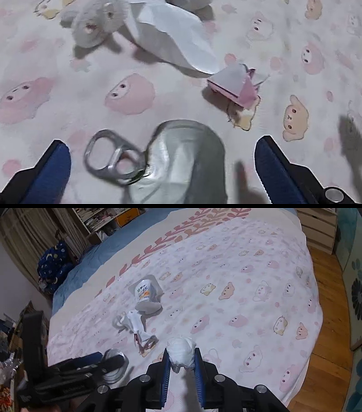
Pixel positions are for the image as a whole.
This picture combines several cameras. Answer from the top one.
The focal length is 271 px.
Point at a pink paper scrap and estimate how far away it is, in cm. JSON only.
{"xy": [234, 85], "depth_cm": 15.4}
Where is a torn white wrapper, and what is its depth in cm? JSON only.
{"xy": [171, 30], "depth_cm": 16.1}
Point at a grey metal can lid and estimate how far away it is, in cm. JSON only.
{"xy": [179, 188], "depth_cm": 10.1}
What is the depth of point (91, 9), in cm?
14.4
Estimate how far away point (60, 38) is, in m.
0.157
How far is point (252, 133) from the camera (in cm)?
14.4
